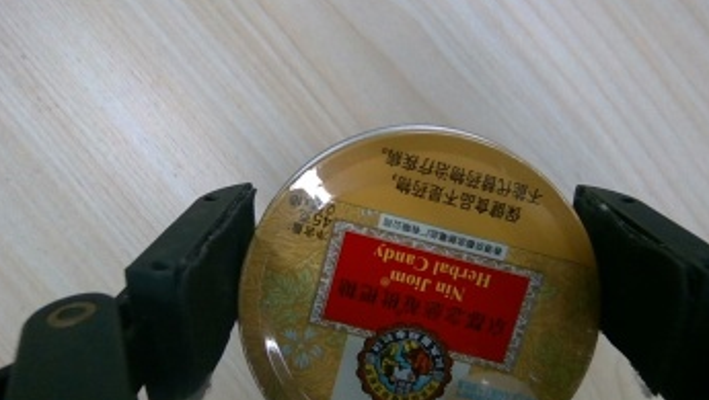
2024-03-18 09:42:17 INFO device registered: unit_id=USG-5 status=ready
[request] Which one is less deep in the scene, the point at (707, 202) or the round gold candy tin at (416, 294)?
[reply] round gold candy tin at (416, 294)
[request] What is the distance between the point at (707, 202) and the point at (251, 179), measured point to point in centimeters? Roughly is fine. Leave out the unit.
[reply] 17
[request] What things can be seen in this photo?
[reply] A round candy tin, black gripper fingers, and a pale surface
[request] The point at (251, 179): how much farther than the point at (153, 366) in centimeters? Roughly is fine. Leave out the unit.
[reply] 9
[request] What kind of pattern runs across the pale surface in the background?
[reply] Streaky wood grain
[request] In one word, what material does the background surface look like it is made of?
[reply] Wood
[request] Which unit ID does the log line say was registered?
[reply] The log line says the registered unit ID was USG-5.
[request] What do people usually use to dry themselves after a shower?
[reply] A towel
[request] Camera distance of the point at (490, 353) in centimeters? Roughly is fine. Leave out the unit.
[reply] 8
